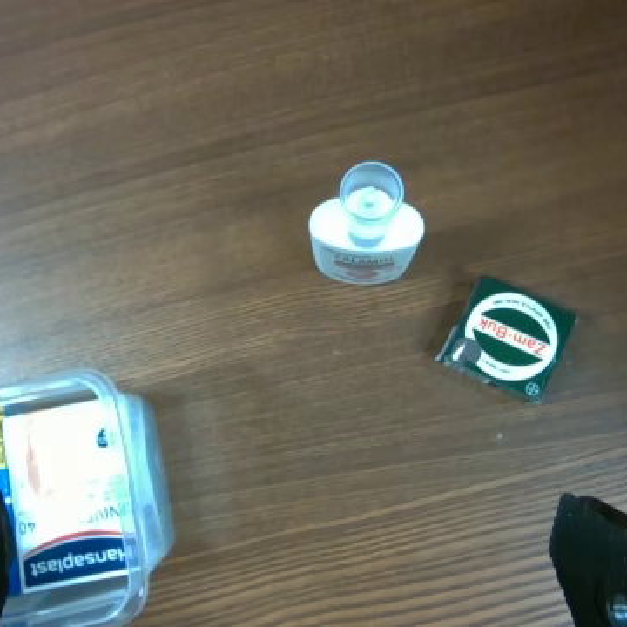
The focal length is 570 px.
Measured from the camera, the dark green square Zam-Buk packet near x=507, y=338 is 0.356 meters away.
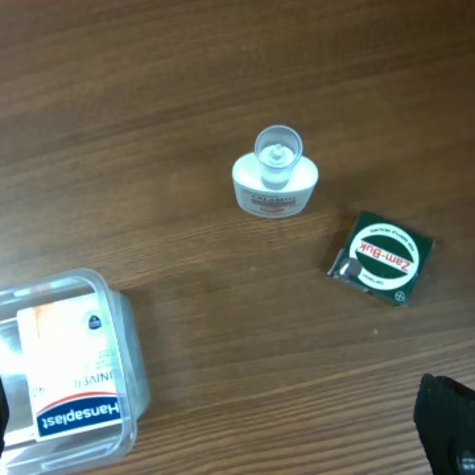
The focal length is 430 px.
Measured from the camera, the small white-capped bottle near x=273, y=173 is 0.289 meters away.
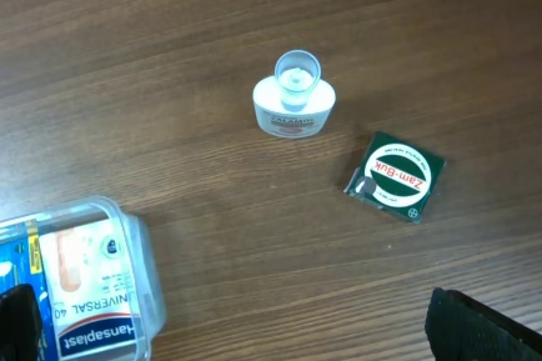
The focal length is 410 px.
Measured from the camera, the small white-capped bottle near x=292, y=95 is 0.285 meters away.
